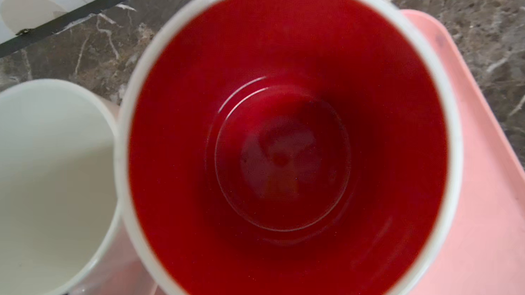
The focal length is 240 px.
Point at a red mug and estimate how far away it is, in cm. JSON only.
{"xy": [287, 149], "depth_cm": 13.3}
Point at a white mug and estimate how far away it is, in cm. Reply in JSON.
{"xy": [35, 238], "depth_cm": 11.2}
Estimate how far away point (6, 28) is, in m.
0.246
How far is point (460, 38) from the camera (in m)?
0.191
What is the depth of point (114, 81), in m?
0.214
